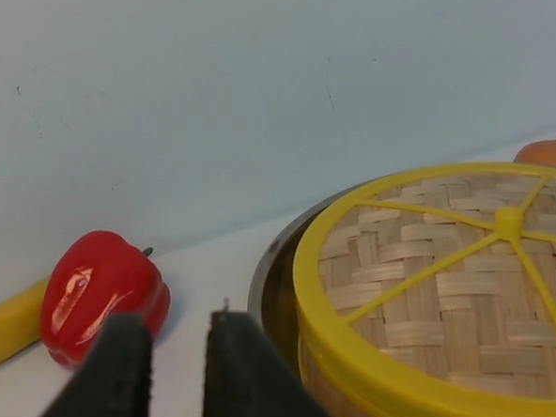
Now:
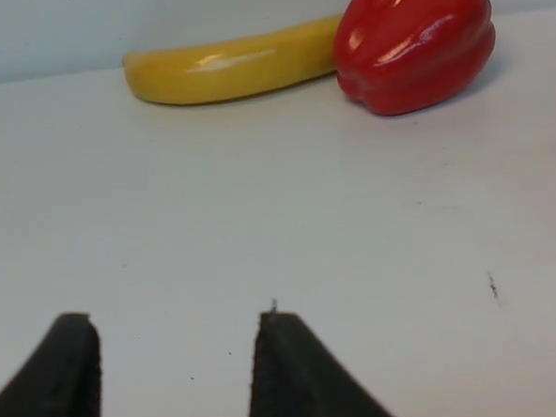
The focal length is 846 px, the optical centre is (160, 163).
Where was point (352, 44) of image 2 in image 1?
[56, 325]
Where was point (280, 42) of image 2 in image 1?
out of view
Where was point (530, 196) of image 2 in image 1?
out of view
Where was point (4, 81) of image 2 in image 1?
out of view
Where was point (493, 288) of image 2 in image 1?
out of view
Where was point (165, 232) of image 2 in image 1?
out of view
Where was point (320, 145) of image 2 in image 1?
out of view
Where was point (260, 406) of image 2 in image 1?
on the gripper
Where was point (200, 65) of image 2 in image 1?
out of view
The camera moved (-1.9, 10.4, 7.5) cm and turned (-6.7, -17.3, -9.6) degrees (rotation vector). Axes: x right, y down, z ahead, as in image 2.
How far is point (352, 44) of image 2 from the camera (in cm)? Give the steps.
Same point in image 1: (56, 325)
Lens distortion: small
Without the rotation = (56, 325) rotated by (6.7, 17.3, 9.6) degrees = (295, 227)
Parallax in y = 227 - 44 = 183 px
Pixels from centre = 227 - 163 = 64 px
Depth = (focal length · move down - pixels from centre · move ahead) / parallax = (846 · 10.4 - 64 · 7.5) / 183 = (8798.4 - 480) / 183 = 8318.4 / 183 = 45.5 cm
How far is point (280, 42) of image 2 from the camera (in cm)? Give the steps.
Same point in image 1: out of view, so can't triangulate
Depth by eye ≈ 49.5 cm
